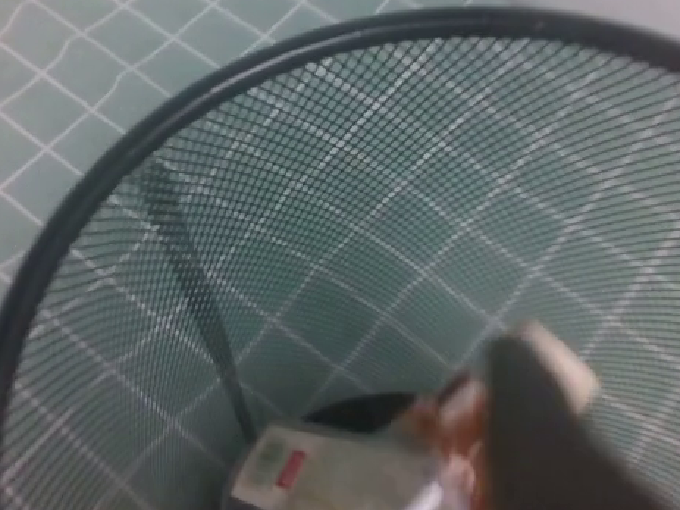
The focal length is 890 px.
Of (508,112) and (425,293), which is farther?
(508,112)

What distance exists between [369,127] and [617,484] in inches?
19.35

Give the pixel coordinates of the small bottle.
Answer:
[456, 421]

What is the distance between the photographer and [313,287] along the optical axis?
509mm

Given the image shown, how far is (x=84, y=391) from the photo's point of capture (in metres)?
0.479

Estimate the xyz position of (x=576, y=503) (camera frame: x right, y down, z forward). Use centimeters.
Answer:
(2.0, 2.1, 7.8)

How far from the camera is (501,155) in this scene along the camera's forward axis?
0.552 meters

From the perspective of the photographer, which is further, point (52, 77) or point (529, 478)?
point (52, 77)

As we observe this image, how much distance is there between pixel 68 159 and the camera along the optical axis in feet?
1.806

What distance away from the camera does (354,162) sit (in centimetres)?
55.0

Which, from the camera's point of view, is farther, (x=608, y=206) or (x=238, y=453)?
(x=608, y=206)

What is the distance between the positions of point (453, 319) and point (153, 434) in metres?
0.175

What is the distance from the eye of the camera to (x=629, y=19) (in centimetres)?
53.5

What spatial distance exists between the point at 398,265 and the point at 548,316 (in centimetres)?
8.7

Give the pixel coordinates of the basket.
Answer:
[266, 312]

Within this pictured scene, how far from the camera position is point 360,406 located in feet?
1.554

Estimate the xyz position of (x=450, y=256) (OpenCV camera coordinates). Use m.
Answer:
(0.064, 0.001, 0.519)

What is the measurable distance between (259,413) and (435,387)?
95 millimetres

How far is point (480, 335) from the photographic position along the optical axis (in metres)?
0.496
